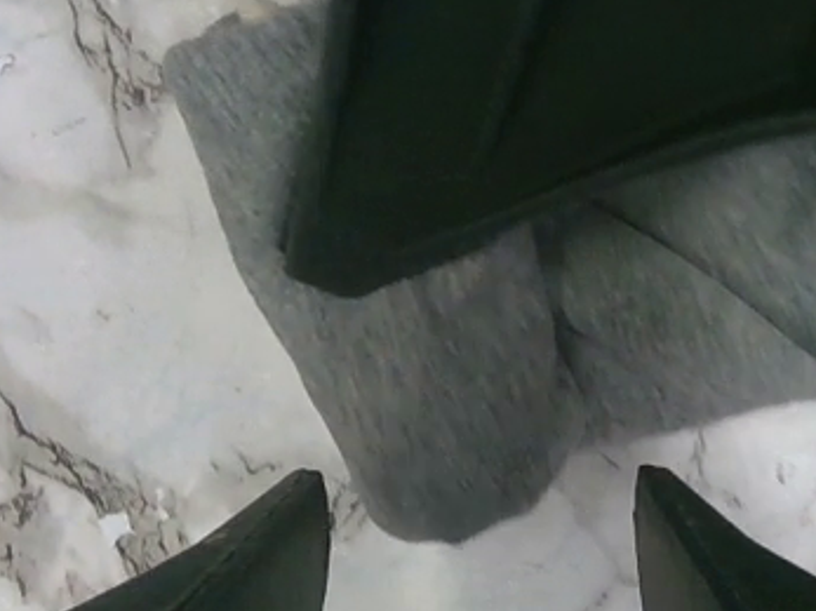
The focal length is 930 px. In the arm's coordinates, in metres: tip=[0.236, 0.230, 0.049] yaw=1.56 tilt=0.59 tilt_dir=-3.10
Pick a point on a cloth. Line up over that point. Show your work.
Cloth: pixel (753, 278)
Where the gripper would land: (479, 488)
Error right in the image ≈ 0.049 m
Error up in the image ≈ 0.029 m
Image right, in the arm's axes = (cos(yaw), sin(yaw)) = (cos(1.56), sin(1.56)) = (0.011, 1.000)
Image up, in the arm's axes = (-sin(yaw), cos(yaw)) = (-1.000, 0.011)
Move = error right × image right + error up × image up = 0.049 × (0.011, 1.000) + 0.029 × (-1.000, 0.011) = (-0.028, 0.049) m
Goal = tip + move = (0.236, 0.230) + (-0.028, 0.049) = (0.208, 0.279) m
Length of the move = √((-0.028)² + 0.049²) = 0.056 m
Lined up already (within 0.02 m)? 0.056 ≥ 0.02, so no
